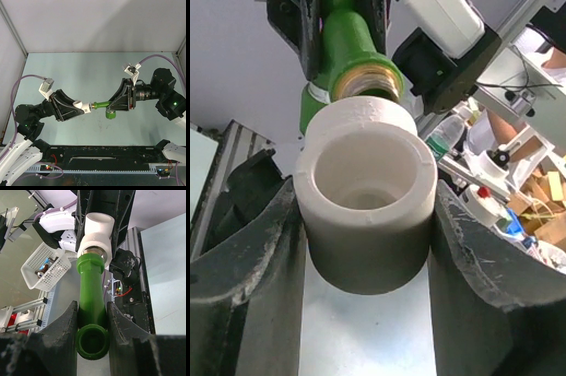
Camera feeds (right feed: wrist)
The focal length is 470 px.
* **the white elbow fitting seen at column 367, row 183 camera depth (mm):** 122
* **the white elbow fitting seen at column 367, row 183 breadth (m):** 0.031
